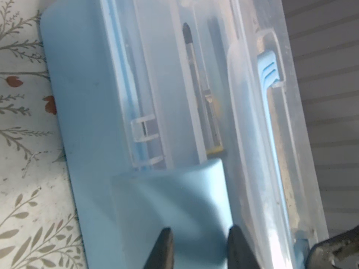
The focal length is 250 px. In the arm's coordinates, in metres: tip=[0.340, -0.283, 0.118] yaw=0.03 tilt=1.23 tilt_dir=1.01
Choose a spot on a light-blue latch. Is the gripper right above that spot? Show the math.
Light-blue latch: at (190, 196)
Spot straight below the gripper: (191, 242)
Error right in the image ≈ -0.003 m
Error up in the image ≈ 0.015 m
Image right, in the arm's axes = (cos(yaw), sin(yaw)) = (cos(0.03), sin(0.03)) = (1.000, 0.030)
Image up, in the arm's axes = (-sin(yaw), cos(yaw)) = (-0.030, 1.000)
Move = error right × image right + error up × image up = -0.003 × (1.000, 0.030) + 0.015 × (-0.030, 1.000) = (-0.003, 0.015) m
Goal = tip + move = (0.340, -0.283) + (-0.003, 0.015) = (0.337, -0.268) m
Length of the move = √((-0.003)² + 0.015²) = 0.015 m
Lined up (within 0.02 m)? 0.015 < 0.02, so yes
